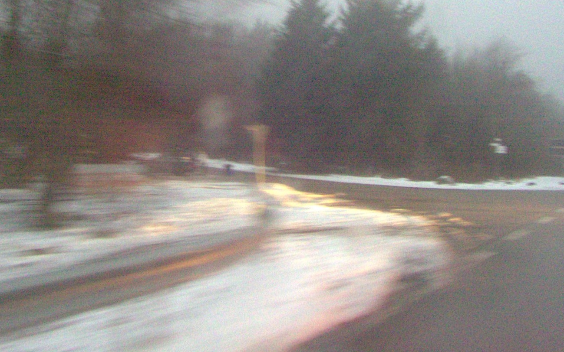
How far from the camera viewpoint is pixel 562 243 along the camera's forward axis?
800 centimetres

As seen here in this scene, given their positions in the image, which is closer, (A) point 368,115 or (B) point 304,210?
(B) point 304,210

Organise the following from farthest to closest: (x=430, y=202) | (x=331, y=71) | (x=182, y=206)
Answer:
(x=331, y=71)
(x=430, y=202)
(x=182, y=206)

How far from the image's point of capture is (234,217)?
9.72 m

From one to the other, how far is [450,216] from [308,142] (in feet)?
98.8

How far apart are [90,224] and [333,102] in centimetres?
3116

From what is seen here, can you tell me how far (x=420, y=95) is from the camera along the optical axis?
128 feet

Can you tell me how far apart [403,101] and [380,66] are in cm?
394

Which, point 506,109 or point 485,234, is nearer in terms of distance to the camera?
point 485,234

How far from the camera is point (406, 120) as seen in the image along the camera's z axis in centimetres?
3960

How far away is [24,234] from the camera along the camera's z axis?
22.1 ft

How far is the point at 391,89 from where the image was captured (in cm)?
3812

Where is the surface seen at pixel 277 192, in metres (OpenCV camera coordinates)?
(-0.18, 0.55, 15.51)

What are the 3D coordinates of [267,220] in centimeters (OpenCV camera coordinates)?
(-33, 94, 949)

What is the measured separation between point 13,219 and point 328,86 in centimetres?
3212

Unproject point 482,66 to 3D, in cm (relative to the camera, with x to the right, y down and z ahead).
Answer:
(1892, -1010, 4287)

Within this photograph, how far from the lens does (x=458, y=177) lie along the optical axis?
28.1 meters

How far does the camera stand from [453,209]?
41.8ft

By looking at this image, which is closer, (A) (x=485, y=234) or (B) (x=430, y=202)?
(A) (x=485, y=234)

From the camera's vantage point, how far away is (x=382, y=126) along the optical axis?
40.2 meters

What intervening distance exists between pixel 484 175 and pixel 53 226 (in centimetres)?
2780

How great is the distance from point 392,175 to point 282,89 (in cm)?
1260

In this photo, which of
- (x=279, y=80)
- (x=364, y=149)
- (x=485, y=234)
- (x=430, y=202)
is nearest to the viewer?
(x=485, y=234)
